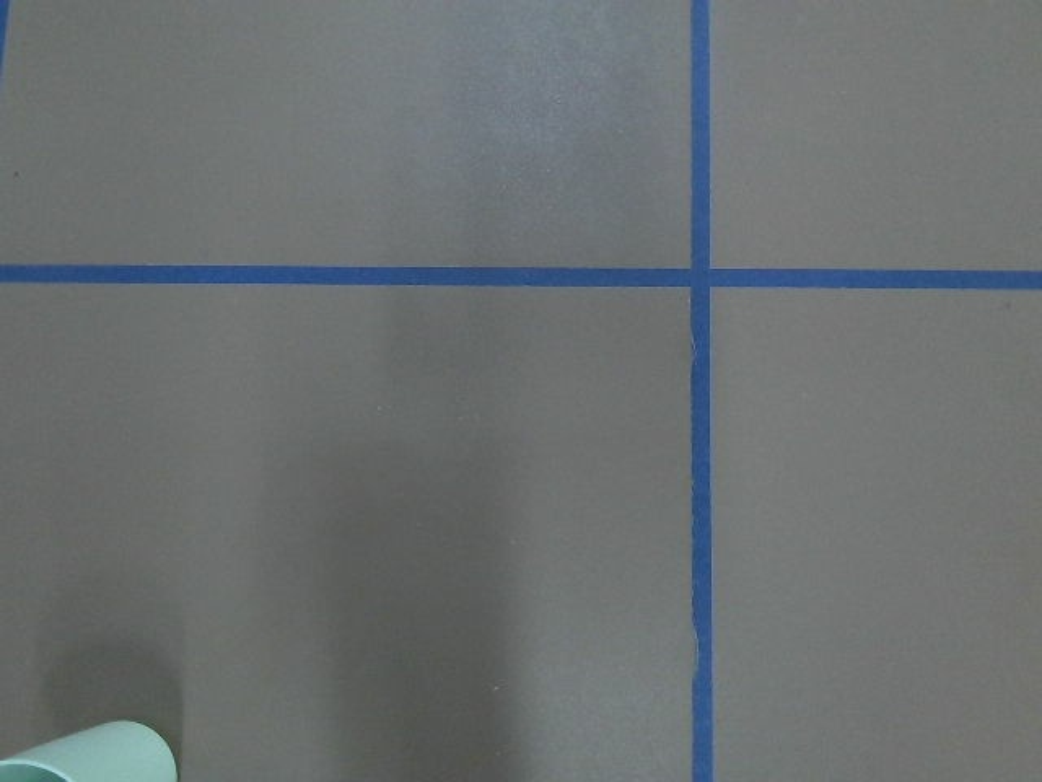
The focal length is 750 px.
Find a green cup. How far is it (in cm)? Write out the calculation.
Position in the image: (114, 750)
Endpoints: (25, 751), (170, 751)
Size in the image = 170 - 25 = 145 px
True size: about 7.1 cm
Distance from the camera = focal length * true size / size in the image = 750 * 7.1 / 145 = 36.7 cm
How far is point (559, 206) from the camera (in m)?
0.41
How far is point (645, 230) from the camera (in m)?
0.41
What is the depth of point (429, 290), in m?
0.41
